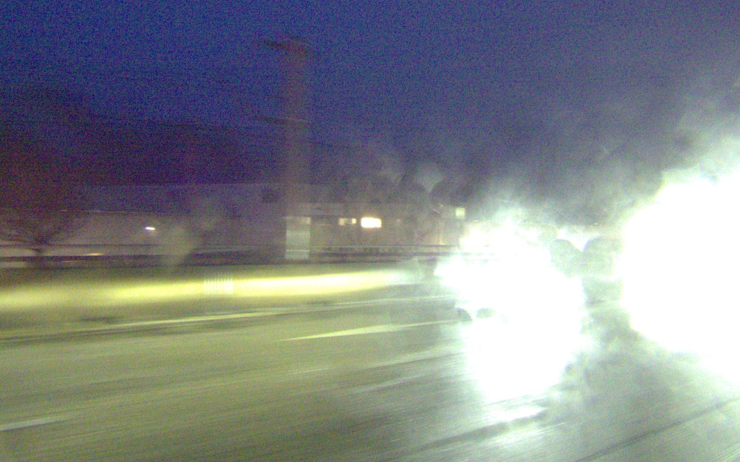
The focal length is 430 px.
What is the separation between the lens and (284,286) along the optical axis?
8.00m

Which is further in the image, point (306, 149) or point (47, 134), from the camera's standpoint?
point (47, 134)

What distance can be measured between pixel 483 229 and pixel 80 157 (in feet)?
158

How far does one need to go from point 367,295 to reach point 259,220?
64090 millimetres

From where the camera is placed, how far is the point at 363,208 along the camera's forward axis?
60.0 metres

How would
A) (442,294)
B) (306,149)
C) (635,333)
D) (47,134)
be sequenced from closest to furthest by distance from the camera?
(635,333), (306,149), (442,294), (47,134)

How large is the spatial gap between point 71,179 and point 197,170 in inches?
566

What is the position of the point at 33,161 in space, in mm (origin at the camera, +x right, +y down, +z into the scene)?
(-20434, -4074, 26549)

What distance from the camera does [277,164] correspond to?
8446mm

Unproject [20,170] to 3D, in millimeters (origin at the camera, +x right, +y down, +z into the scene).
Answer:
(-21092, -3508, 26407)

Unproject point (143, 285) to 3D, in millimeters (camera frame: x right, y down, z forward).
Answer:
(-3554, 822, 6819)

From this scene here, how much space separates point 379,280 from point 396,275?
0.44m

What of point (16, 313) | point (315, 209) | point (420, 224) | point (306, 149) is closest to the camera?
point (16, 313)

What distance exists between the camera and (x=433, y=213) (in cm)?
5490

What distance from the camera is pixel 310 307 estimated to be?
807cm

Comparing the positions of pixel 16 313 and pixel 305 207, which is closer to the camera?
pixel 16 313

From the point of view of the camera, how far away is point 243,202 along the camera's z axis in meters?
72.0

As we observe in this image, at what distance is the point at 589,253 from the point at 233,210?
69.9 metres

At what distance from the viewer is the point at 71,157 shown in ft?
90.7

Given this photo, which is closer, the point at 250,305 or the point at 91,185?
the point at 250,305

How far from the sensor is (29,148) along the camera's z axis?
26471 millimetres

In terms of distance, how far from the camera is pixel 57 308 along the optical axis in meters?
6.26

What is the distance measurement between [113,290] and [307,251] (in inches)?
141
